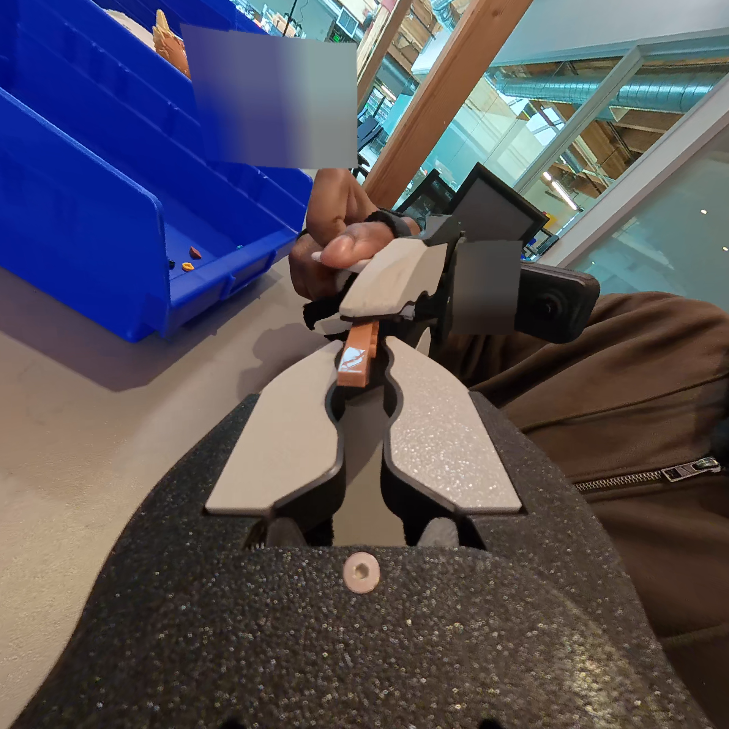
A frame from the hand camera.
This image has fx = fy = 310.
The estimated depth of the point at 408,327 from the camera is 7 inches.
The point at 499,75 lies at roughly 171 inches from the camera.
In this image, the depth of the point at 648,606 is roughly 8 inches.
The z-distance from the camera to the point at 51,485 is 5 inches.
